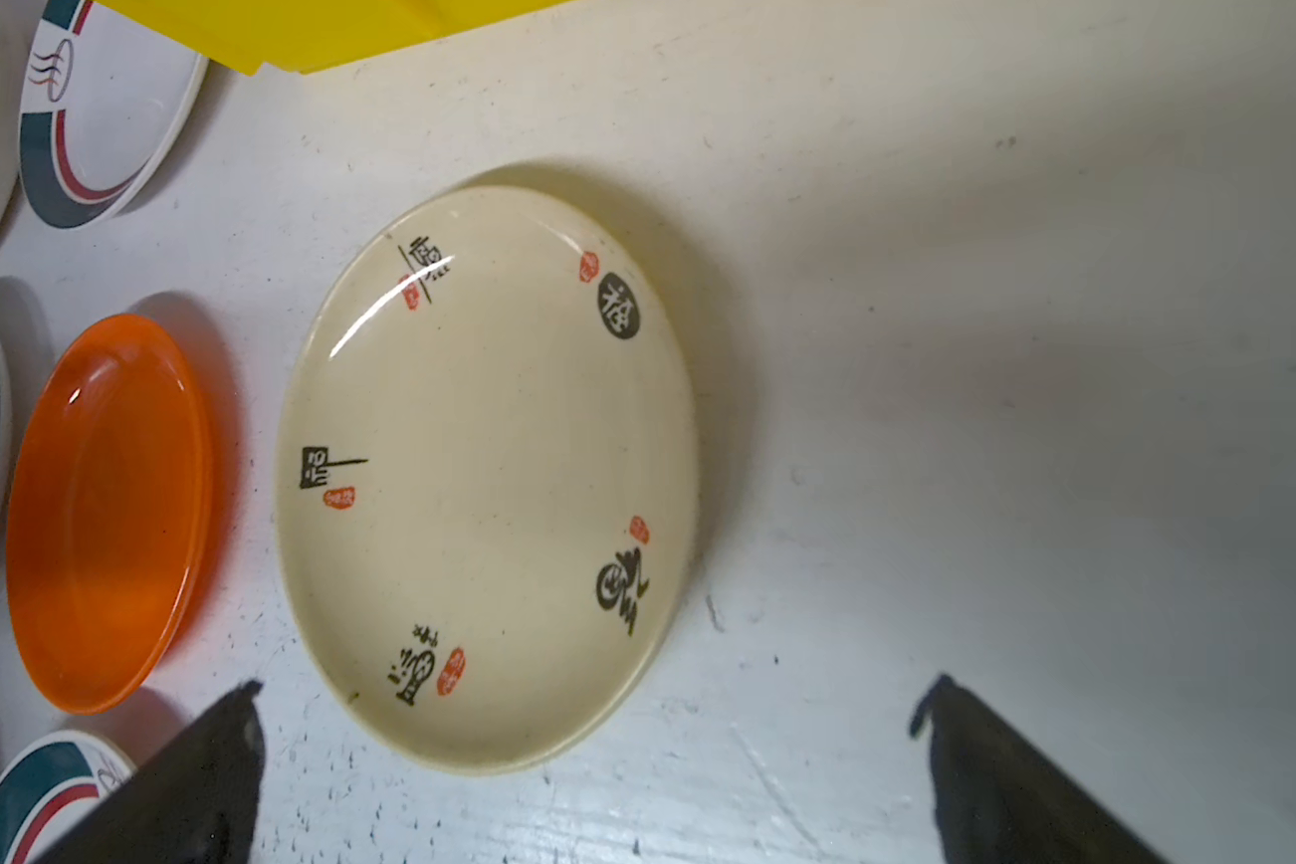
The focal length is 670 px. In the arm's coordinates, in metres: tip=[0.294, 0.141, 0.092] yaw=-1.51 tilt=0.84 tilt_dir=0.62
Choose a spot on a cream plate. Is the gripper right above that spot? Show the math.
Cream plate: pixel (485, 455)
Where the gripper would land: (760, 629)
Gap right in the image ~ -0.083 m
Gap up in the image ~ 0.041 m
Image right, in the arm's axes = (cos(yaw), sin(yaw)) = (cos(-1.51), sin(-1.51)) = (0.061, -0.998)
Image up, in the arm's axes = (-sin(yaw), cos(yaw)) = (0.998, 0.061)
Move = gap right * image right + gap up * image up = -0.083 * (0.061, -0.998) + 0.041 * (0.998, 0.061) = (0.036, 0.085) m
New position = tip + move = (0.294, 0.141) + (0.036, 0.085) = (0.330, 0.226) m
Distance to move = sqrt(0.036**2 + 0.085**2) = 0.092 m
Lined up (within 0.02 m)? 0.092 >= 0.02, so no
